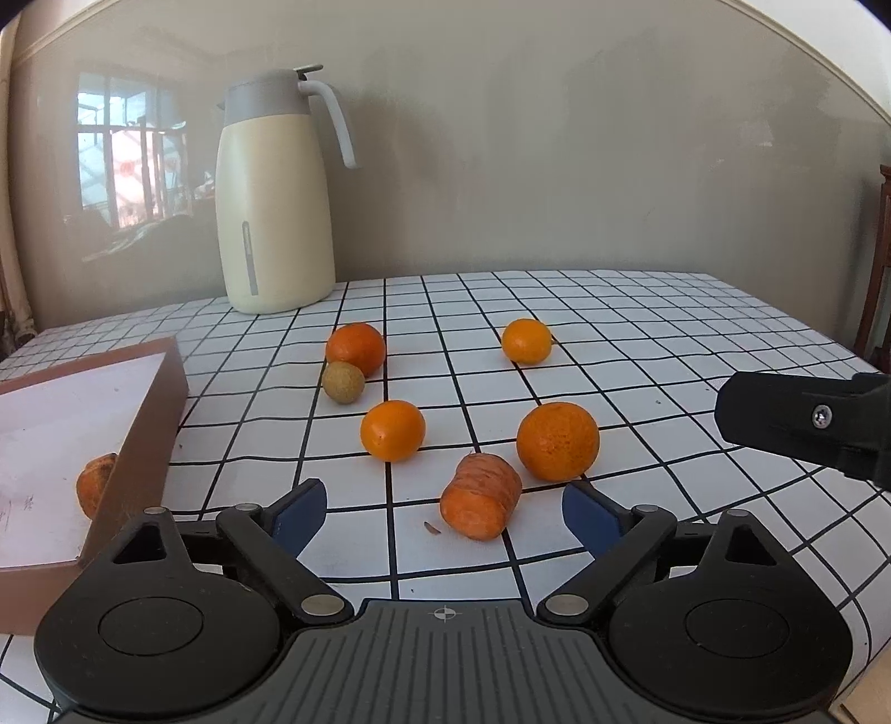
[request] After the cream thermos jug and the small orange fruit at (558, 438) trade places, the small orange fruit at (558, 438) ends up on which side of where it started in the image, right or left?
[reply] left
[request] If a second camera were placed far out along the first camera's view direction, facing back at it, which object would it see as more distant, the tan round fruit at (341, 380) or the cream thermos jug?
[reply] the tan round fruit
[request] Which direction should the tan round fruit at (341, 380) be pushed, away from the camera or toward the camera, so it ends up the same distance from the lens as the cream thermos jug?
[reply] away from the camera
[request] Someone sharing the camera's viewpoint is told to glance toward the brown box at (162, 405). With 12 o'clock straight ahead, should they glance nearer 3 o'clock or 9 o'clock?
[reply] 9 o'clock
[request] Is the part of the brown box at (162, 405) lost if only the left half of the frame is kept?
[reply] no
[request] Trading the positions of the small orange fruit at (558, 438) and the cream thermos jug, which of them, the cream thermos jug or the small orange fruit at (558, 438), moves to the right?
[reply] the cream thermos jug
